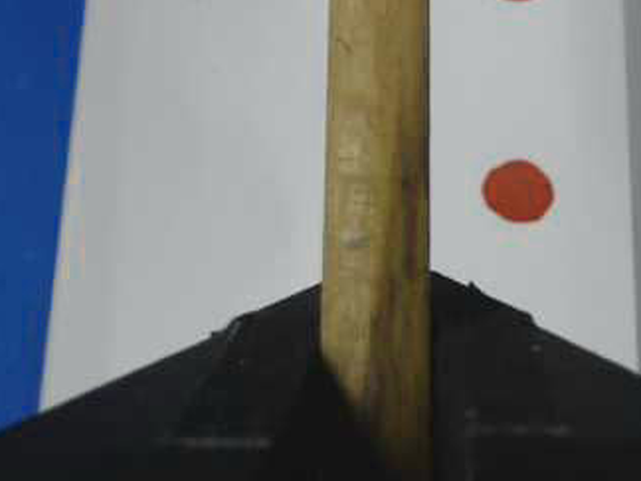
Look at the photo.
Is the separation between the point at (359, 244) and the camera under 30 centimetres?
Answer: yes
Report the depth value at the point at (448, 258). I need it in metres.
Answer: 0.317 metres
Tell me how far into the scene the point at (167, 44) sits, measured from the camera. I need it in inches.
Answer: 13.9 inches
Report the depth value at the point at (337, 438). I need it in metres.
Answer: 0.125 metres
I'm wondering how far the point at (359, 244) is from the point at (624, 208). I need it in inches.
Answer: 8.3 inches
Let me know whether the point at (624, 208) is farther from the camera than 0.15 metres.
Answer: yes
